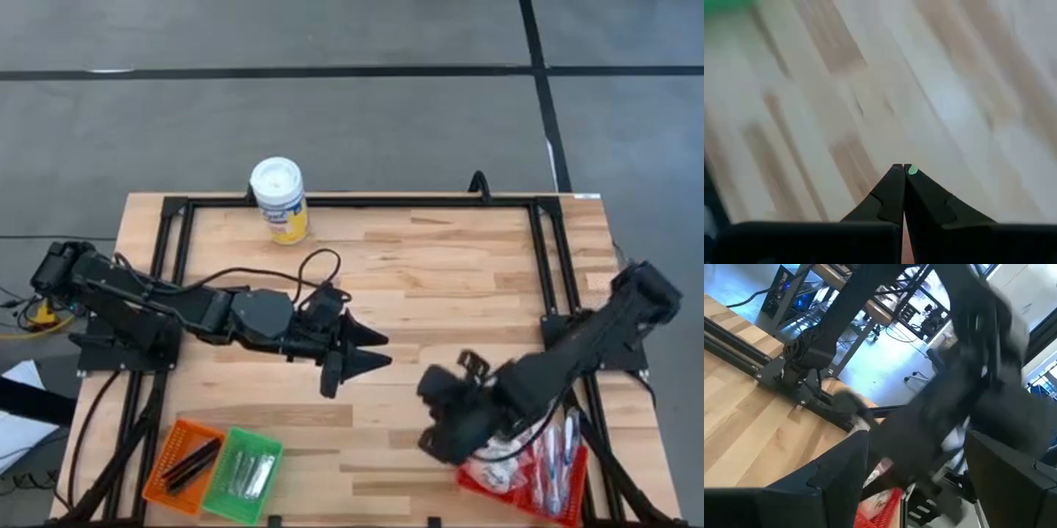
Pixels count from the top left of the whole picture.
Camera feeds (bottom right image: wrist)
**Please verify whether the lens is less than 32 inches from the red basket at (882, 506). Return a boolean.**
true

**How far is the spot at pixel (814, 403) from where the picture was taken, in inches? Just the number.**
23.3

**Estimate the distance that separates the spot at pixel (759, 288) and the red basket at (882, 506). (in inches) Just the number.**
116.3

**Can you tell how far the spot at pixel (780, 408) is from the camera, in inches? Just the number.**
21.4

**How far back from the lens is the spot at pixel (980, 477), in inches? Just the number.**
3.4

**Which one is farther, camera-wise: the spot at pixel (1048, 299) or the spot at pixel (815, 294)?**
spot at pixel (1048, 299)

**Relative to the camera, is the spot at pixel (836, 334) farther off than the spot at pixel (759, 288)? Return a boolean.**
false

**Measure the spot at pixel (780, 408) to the spot at pixel (1048, 299), straight line. (in inches) Just the number.**
178.9

